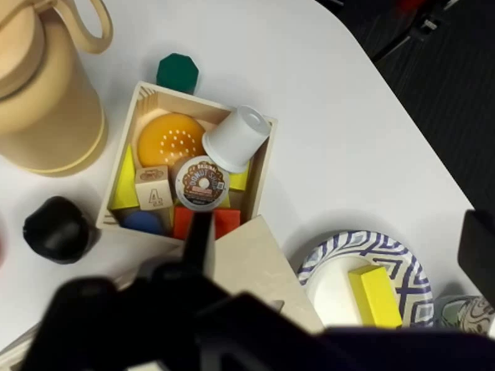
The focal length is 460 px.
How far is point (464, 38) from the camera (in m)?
1.47
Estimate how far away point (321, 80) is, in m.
0.51
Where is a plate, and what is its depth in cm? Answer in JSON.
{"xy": [414, 282], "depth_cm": 47.2}
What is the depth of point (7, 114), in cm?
24.6
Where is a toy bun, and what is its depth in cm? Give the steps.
Location: (168, 139)
Endpoints: (170, 168), (171, 113)
Size in pixels = √((171 − 170)² + (168 − 113)²) = 55 px
True size ≈ 5.4 cm
Depth = focal length × true size / size in pixels = 460 × 5.4 / 55 = 45.2 cm
